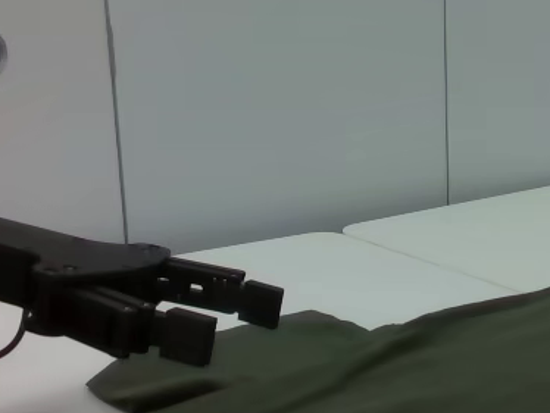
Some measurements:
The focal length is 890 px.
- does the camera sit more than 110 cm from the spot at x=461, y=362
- No
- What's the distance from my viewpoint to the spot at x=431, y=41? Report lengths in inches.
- Depth: 40.2 in.
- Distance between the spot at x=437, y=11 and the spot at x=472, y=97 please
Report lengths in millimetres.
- Around 116 mm, point to point.
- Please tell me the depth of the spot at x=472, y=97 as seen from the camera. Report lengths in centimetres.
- Its depth is about 105.7 cm.
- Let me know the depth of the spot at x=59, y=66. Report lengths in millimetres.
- 869 mm from the camera.
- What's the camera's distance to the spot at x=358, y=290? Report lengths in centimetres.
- About 73.9 cm from the camera.
